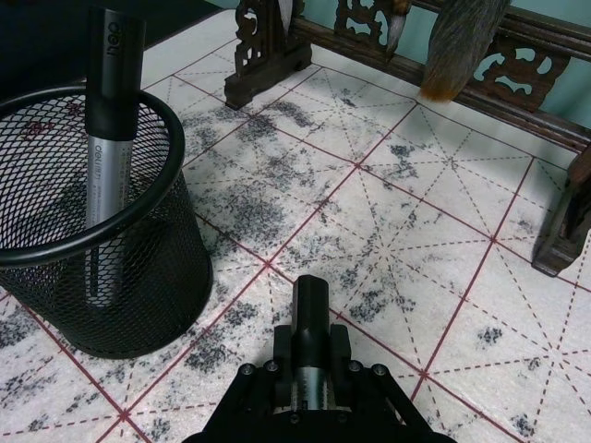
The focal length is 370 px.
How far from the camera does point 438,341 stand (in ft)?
0.613

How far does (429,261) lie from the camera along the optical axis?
0.215m

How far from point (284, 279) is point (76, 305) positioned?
0.106m

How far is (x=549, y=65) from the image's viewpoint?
0.197 metres

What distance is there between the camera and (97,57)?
0.418 feet

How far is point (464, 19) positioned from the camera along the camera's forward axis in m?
0.176

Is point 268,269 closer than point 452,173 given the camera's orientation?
Yes

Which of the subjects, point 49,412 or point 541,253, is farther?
point 541,253

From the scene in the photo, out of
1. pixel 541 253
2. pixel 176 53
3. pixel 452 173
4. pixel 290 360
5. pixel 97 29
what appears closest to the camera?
pixel 97 29

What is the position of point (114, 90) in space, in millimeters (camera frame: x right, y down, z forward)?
(-66, -48, 133)

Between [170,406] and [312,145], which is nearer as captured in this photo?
[170,406]

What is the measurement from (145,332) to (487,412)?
162 millimetres

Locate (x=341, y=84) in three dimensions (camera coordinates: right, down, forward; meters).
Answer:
(0.043, -0.123, 0.325)

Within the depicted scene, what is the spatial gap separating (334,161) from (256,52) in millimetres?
112

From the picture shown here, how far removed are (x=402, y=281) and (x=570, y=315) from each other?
91mm

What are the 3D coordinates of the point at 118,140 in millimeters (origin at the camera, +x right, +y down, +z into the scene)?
(-68, -31, 140)

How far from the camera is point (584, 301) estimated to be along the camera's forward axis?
20.2 cm

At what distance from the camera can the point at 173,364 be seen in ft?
0.581

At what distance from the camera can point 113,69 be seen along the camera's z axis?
130mm

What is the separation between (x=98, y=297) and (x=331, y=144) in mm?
196

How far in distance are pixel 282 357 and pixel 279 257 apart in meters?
0.076

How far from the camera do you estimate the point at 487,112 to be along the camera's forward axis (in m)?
0.223

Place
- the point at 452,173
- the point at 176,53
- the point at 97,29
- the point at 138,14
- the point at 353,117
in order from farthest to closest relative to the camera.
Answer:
the point at 138,14 → the point at 176,53 → the point at 353,117 → the point at 452,173 → the point at 97,29
